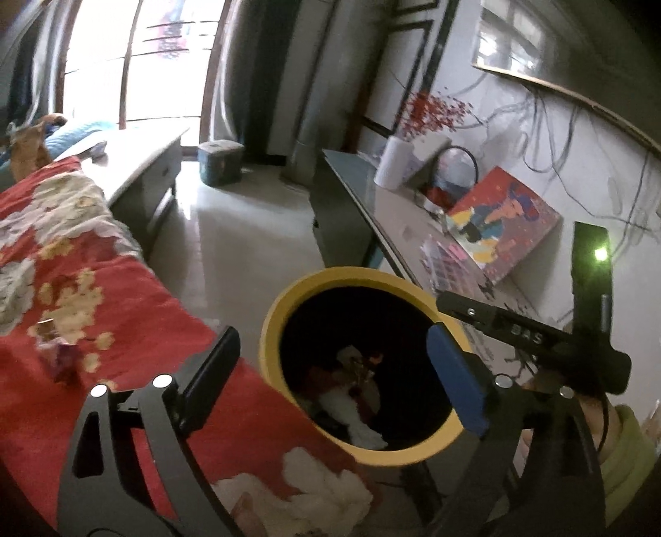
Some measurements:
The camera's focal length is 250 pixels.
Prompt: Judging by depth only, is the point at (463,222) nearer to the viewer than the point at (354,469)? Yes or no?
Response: no

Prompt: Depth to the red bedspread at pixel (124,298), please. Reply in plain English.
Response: The estimated depth of the red bedspread at pixel (124,298) from the camera is 15.8 centimeters.

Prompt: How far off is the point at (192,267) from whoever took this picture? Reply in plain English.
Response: The point at (192,267) has a depth from the camera of 95.8 centimeters.

